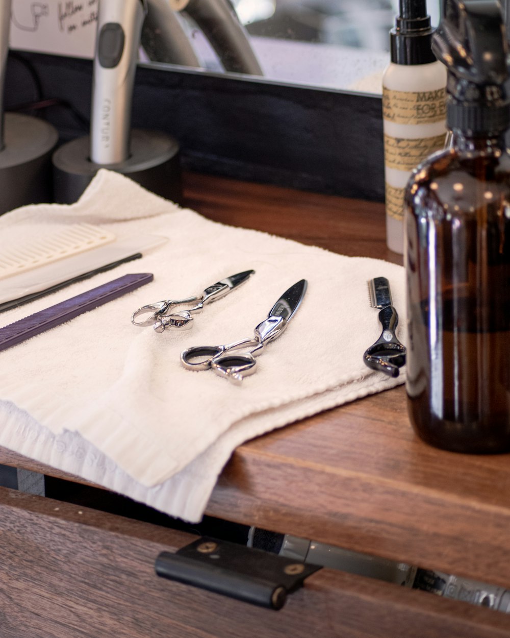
Q1. In this picture, how far from the camera is the printed label on spray bottle at pixel (404, 144)?
a. 108.2 cm
b. 32.2 cm
c. 59.0 cm
d. 198.3 cm
A1. a.

Q2. Guess how far pixel (437, 437) is from the lens.
a. 84.0 cm
b. 45.4 cm
A2. a.

Q3. Range to the black razor at pixel (388, 339)?
a. 94.2 cm
b. 192.6 cm
A3. a.

Q4. Estimate the distance between the camera and the scissors handle at pixel (213, 353).
a. 52.9 cm
b. 95.8 cm
A4. b.

Q5. how much deeper in the frame is pixel (67, 492) than pixel (449, 289)
a. 55.3 cm
b. 13.6 cm
c. 27.4 cm
d. 111.6 cm
A5. c.

